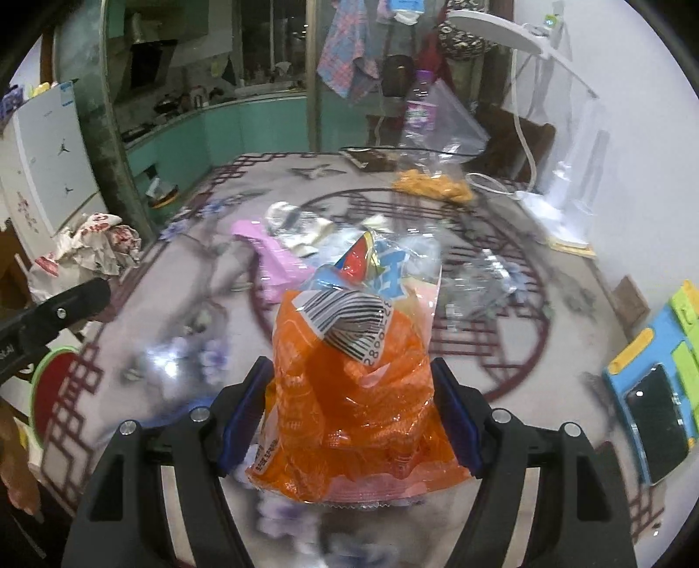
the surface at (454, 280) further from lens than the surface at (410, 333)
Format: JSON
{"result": true}
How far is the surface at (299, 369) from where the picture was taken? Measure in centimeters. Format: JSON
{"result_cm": 7.3}
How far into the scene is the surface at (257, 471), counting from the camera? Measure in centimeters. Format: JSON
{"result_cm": 8.7}
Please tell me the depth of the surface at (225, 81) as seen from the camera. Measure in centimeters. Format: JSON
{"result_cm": 207.5}
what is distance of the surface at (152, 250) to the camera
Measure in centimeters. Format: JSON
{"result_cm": 37.5}
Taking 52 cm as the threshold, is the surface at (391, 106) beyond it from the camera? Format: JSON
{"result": true}
